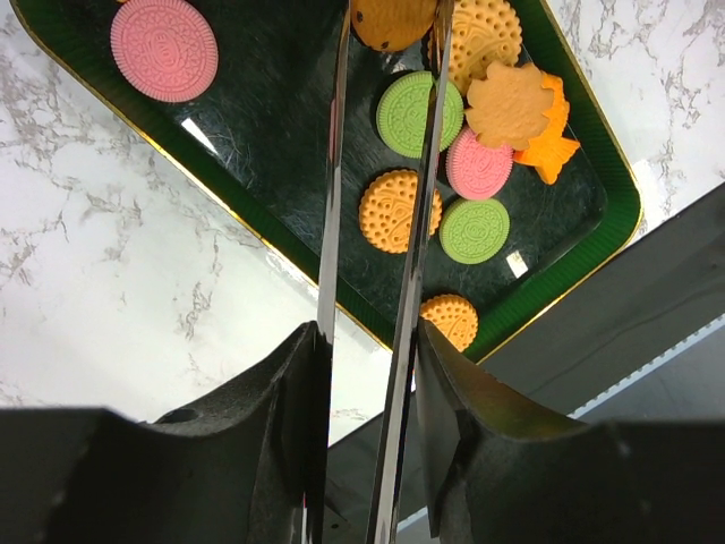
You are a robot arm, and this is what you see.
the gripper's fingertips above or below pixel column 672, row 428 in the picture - above
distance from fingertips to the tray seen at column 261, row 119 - 5 inches
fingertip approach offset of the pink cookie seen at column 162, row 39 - 5 inches
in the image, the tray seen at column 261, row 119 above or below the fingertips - above
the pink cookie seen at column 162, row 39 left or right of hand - left
